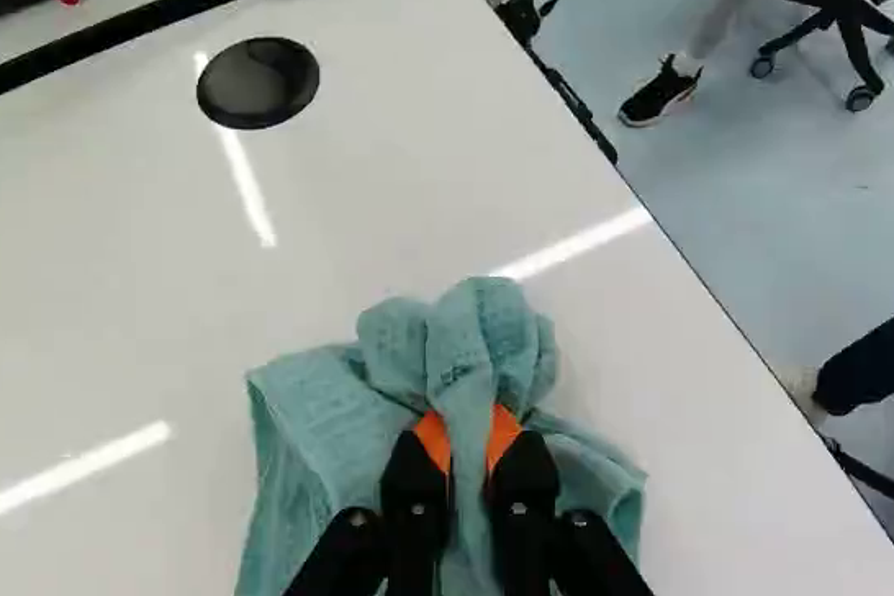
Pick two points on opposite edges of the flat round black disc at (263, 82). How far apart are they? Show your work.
True size ~ 8.8 cm
Endpoints: (197, 90), (318, 76)
Size in pixels = sqrt((318 - 197)**2 + (90 - 76)**2) = 122 px
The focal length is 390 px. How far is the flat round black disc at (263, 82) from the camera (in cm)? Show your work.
Distance from the camera = focal length * true size / size in pixels = 390 * 8.8 / 122 = 28.1 cm
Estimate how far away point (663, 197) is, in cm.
121.4
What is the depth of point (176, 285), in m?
0.236
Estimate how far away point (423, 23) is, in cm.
30.5
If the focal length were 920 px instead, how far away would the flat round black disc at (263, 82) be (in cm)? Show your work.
Distance from the camera = focal length * true size / size in pixels = 920 * 8.8 / 122 = 66.4 cm
